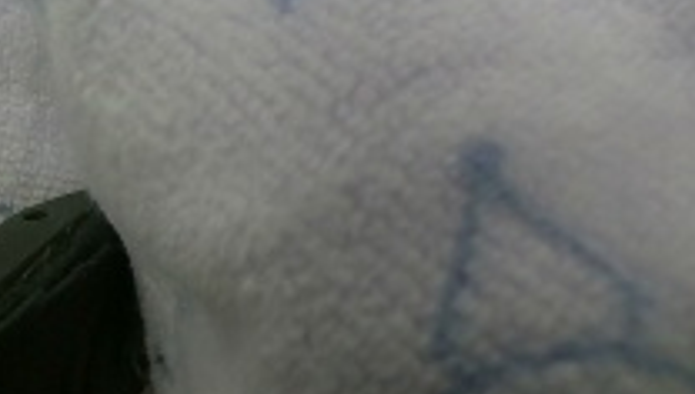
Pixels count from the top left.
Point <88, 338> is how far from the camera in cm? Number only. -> 8.0
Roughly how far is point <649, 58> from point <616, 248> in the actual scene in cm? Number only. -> 1.7
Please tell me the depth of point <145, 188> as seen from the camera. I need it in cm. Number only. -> 6.6
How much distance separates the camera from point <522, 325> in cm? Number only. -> 5.6
